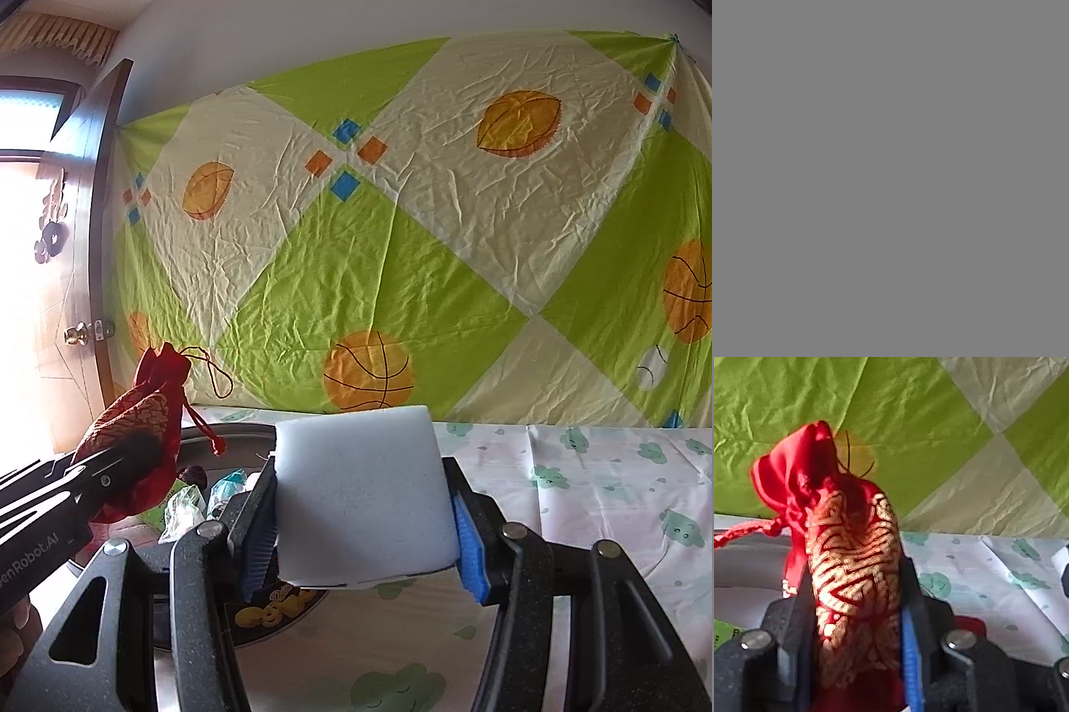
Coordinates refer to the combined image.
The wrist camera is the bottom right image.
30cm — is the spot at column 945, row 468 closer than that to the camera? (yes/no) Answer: no
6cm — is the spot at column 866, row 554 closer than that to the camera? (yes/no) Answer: no
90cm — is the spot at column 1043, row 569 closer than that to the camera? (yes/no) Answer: yes
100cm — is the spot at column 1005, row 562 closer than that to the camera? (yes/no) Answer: yes
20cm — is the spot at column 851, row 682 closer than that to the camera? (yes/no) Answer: yes
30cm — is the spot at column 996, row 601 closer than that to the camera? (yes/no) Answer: no
